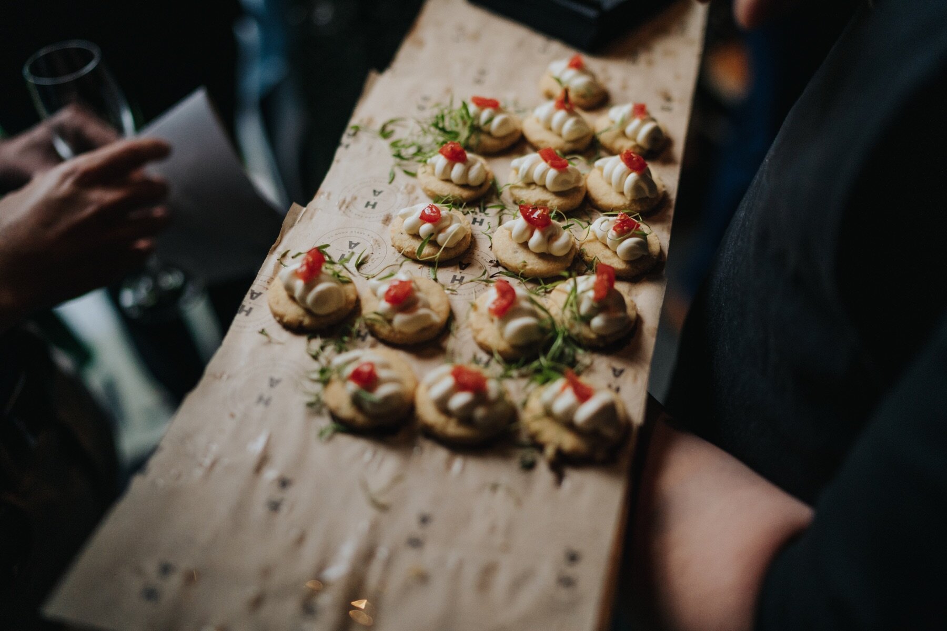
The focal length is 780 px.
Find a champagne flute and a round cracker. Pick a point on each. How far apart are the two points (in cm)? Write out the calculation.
Champagne flute: pixel (113, 113), depth ≈ 52.0 cm
Round cracker: pixel (566, 435), depth ≈ 38.7 cm
Difference in the image plane ≈ 34.4 cm
Depth difference = 52.0 − 38.7 = 13.3 cm
Straight-line distance = √(difference in the image plane² + depth difference²) = √(34.4² + 13.3²) = 36.9 cm
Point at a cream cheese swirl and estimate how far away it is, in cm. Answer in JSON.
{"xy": [469, 401], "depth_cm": 38.3}
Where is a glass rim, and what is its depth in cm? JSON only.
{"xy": [62, 47], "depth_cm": 51.3}
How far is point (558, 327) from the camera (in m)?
0.425
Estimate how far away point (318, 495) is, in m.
0.373
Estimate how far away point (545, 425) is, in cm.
39.2
